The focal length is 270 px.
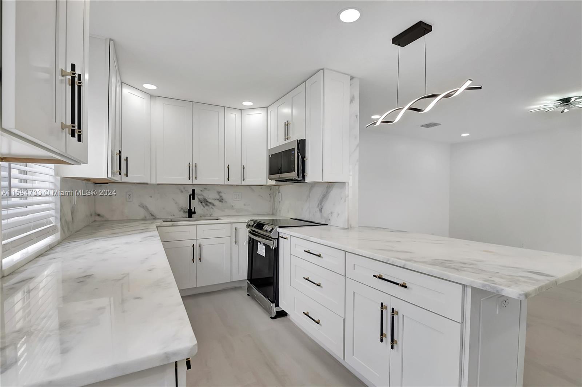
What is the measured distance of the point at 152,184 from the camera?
3457mm

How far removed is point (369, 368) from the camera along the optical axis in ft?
5.48

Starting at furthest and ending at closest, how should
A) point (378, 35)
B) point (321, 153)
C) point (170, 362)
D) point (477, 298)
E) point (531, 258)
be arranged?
1. point (321, 153)
2. point (378, 35)
3. point (531, 258)
4. point (477, 298)
5. point (170, 362)

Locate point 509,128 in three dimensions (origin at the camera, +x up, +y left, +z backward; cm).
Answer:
(113, -380, -472)

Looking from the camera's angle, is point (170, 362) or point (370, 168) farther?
point (370, 168)

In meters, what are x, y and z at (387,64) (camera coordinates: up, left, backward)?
(1.14, -0.85, -2.39)

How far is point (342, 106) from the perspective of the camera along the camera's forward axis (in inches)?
104

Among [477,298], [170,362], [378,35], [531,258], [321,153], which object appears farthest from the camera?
[321,153]

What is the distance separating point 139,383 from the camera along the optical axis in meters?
0.61

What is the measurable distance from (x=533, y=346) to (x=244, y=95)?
3669 millimetres

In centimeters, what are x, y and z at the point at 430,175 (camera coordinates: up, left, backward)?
(40, -307, -597)

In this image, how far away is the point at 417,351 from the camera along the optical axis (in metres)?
1.39

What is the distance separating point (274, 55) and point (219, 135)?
161cm

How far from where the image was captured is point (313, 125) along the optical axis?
2.67 meters

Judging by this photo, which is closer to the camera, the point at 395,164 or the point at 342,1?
the point at 342,1

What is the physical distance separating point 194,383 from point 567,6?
3328mm

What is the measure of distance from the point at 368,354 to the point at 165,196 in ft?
10.2

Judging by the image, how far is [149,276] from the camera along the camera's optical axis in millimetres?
1074

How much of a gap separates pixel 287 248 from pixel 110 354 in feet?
6.85

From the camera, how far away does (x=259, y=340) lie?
2322 mm

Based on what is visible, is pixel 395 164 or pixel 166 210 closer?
pixel 166 210

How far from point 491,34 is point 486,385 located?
7.19 feet

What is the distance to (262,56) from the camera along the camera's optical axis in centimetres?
225
